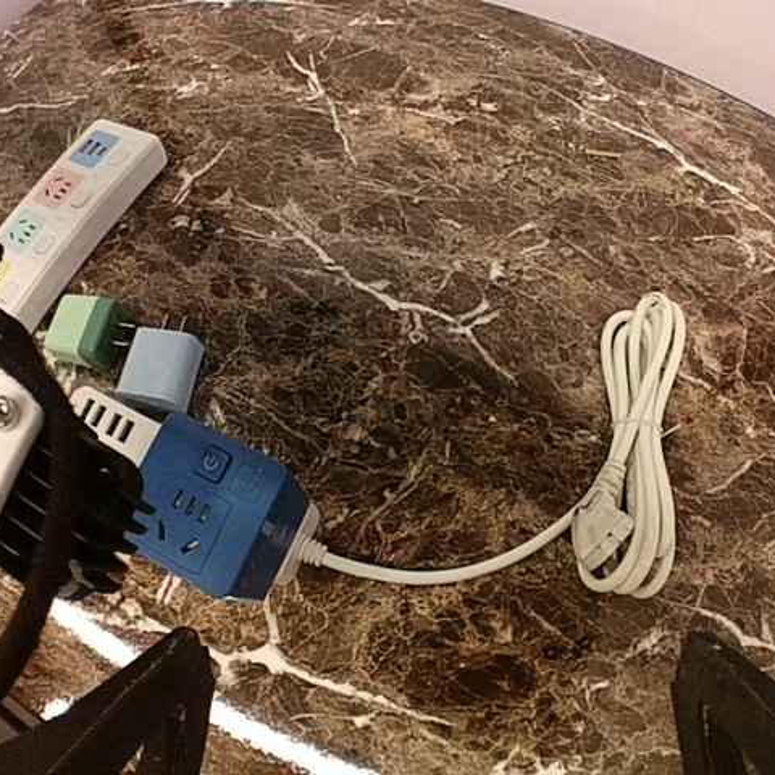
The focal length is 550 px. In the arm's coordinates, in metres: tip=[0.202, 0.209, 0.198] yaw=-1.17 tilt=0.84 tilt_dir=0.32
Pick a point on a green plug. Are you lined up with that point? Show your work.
Green plug: at (87, 322)
Going straight down, the gripper lands at: (414, 628)
Error right in the picture ≈ -0.205 m
Error up in the picture ≈ 0.161 m
Picture right, in the arm's axes = (cos(yaw), sin(yaw)) = (cos(-1.17), sin(-1.17)) = (0.390, -0.921)
Picture up, in the arm's axes = (-sin(yaw), cos(yaw)) = (0.921, 0.390)
Move = error right · picture right + error up · picture up = -0.205 · (0.390, -0.921) + 0.161 · (0.921, 0.390) = (0.068, 0.252) m
Goal = tip + move = (0.202, 0.209) + (0.068, 0.252) = (0.270, 0.461) m
Distance to move = √(0.068² + 0.252²) = 0.261 m
Lined up (within 0.02 m)? 0.261 ≥ 0.02, so no
